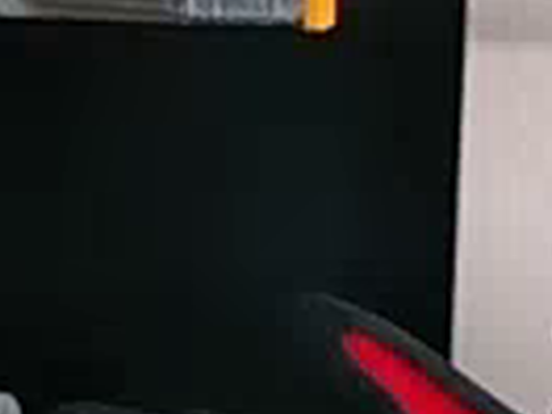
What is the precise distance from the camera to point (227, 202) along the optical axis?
1.259ft

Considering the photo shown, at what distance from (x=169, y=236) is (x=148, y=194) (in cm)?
2.0

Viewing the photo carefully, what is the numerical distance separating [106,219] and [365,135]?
0.118m

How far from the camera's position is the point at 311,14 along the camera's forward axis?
239mm

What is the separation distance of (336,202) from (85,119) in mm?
115

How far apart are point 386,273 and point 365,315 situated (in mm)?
81

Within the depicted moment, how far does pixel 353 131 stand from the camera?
36.6 centimetres

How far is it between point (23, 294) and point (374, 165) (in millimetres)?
168

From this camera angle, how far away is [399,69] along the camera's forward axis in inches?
14.10

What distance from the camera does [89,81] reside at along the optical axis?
0.400 meters

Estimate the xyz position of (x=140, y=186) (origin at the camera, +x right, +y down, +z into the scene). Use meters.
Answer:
(-0.056, -0.009, 0.395)

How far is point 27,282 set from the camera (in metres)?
0.416

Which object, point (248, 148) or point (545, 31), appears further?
point (248, 148)

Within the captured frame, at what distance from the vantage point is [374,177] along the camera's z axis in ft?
1.195

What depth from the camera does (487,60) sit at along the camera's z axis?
306 millimetres

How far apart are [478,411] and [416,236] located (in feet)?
0.349

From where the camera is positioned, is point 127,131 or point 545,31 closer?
point 545,31

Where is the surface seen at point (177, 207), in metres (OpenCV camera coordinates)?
(-0.040, 0.000, 0.391)

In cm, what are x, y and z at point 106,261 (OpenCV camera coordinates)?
(-7.1, 2.3, 40.2)

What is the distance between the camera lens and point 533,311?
1.001 ft
